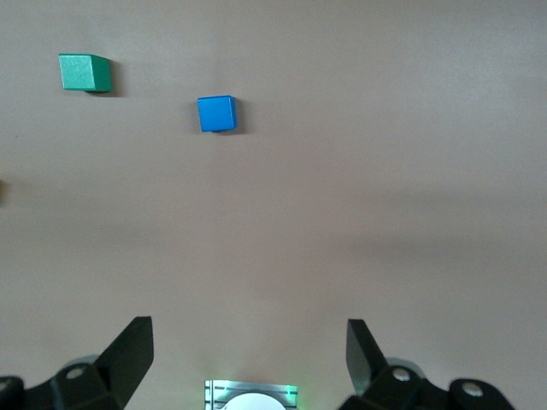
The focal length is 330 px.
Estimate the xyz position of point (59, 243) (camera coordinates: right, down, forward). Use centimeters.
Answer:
(-40.2, 6.8, 60.9)

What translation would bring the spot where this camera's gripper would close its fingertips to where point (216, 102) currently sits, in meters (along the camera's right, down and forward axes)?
(-0.075, -0.212, 0.317)

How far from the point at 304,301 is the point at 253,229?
176mm

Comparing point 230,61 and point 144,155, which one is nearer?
point 230,61

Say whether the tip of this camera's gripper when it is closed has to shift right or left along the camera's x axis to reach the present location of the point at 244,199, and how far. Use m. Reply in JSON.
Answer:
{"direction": "left", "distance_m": 0.043}

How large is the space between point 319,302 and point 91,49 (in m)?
0.582

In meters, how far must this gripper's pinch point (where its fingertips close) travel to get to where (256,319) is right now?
0.510

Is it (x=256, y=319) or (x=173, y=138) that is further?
(x=256, y=319)

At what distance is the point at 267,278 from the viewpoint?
62.1cm

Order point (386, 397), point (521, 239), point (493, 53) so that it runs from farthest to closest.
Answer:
point (521, 239)
point (493, 53)
point (386, 397)

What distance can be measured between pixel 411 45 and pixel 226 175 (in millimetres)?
357

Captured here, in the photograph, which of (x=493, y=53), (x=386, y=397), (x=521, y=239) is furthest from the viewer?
(x=521, y=239)

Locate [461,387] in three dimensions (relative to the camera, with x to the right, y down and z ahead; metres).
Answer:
(0.055, 0.054, 0.097)

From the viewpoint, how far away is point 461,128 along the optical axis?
536 mm

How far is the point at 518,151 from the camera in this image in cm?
54.5

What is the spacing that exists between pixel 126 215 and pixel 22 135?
0.215m

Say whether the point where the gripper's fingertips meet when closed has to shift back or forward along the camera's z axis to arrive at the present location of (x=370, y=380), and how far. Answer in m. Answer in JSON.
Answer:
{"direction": "back", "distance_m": 0.050}

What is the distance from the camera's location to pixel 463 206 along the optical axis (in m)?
0.573

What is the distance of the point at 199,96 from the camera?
0.531 meters

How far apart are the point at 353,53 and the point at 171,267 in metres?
0.486

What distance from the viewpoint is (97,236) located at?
604 mm

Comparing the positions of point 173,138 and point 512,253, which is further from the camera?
point 512,253

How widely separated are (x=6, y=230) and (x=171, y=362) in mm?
404

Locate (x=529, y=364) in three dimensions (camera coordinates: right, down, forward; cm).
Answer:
(51.1, 31.9, 66.1)

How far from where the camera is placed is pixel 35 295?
642 millimetres

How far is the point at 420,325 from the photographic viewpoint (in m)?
0.642

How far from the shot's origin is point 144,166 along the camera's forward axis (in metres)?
0.565
